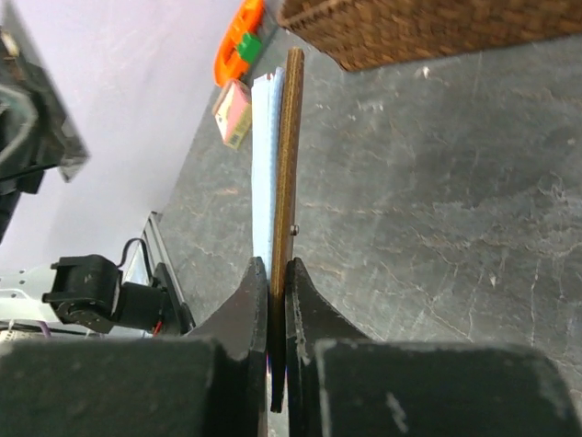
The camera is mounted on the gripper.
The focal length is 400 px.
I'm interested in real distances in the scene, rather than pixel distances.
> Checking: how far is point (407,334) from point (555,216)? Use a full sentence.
The direct distance between point (407,334) and point (555,216) works out to 10.0cm.
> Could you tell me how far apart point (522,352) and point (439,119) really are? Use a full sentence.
The Euclidean distance from point (522,352) to point (439,119) measures 25.2cm.
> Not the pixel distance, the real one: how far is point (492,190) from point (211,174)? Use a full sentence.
The 3D distance between point (492,190) and point (211,174) comes to 44.9cm.
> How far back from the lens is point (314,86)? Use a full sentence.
The depth of point (314,86) is 41.2cm.
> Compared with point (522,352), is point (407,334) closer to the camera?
no
